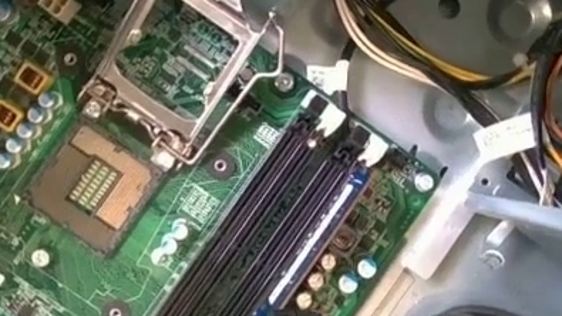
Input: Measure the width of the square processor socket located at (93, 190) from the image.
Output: 4.0 cm
